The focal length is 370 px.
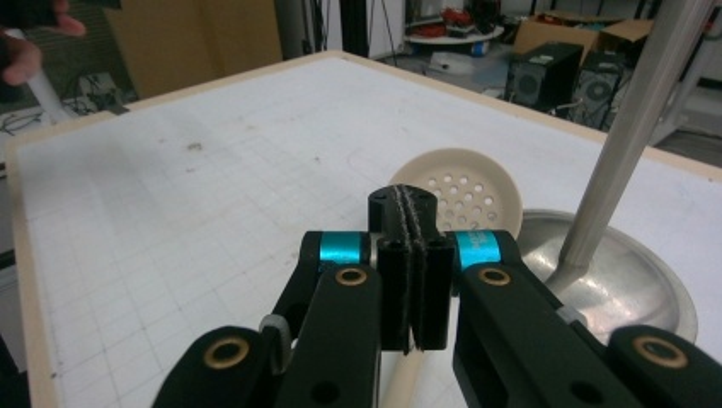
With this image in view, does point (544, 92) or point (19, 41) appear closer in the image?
point (19, 41)

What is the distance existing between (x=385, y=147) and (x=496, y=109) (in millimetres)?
175

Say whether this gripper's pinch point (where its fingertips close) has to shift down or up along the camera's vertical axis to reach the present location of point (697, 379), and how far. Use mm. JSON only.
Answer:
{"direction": "down", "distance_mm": 16}

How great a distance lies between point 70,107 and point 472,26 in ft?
8.594

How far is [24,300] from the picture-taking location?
0.877ft

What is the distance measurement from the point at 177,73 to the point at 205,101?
1.435 m

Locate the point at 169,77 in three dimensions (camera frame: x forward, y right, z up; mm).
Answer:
(1751, -910, 601)

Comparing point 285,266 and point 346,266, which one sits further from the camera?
point 285,266

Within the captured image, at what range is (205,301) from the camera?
257mm

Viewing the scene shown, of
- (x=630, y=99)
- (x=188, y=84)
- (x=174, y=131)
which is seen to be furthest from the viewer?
(x=188, y=84)

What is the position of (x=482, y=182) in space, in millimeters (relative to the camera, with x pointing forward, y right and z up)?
(278, 92, 16)

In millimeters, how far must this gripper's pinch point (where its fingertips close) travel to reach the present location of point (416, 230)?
34

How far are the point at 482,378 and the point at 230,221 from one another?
29.4cm

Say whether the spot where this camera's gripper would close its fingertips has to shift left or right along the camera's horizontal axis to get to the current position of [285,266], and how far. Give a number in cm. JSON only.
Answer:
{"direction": "left", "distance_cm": 6.6}

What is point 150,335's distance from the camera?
23.7 cm

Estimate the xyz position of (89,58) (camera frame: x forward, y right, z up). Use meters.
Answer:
(2.030, -1.500, 0.802)

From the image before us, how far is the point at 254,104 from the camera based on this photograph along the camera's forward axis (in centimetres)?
54.0

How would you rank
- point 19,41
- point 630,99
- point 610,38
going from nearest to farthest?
point 630,99
point 19,41
point 610,38

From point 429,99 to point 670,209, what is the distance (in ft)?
1.016

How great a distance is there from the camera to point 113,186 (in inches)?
15.04

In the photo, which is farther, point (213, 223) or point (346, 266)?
point (213, 223)

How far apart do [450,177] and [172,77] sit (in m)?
1.852

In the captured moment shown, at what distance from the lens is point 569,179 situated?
35.3 cm

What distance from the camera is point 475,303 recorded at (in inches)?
2.41

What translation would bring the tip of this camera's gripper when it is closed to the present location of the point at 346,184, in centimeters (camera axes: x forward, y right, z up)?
(25.1, -2.3, 2.5)

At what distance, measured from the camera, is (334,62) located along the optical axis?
0.689 m

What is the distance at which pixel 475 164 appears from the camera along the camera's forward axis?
0.282 metres
